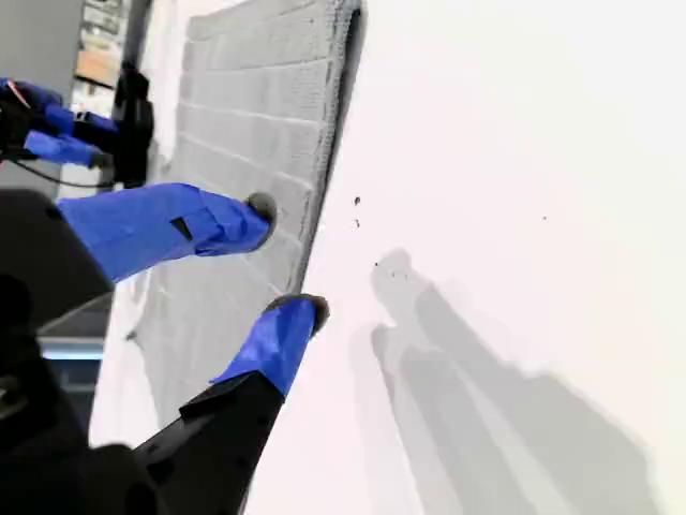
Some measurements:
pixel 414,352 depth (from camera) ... 13.7 cm
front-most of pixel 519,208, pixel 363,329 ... pixel 519,208
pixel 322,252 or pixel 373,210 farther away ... pixel 322,252
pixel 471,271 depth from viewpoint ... 12.4 cm
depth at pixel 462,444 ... 11.9 cm
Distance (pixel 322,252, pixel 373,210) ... 3.4 cm
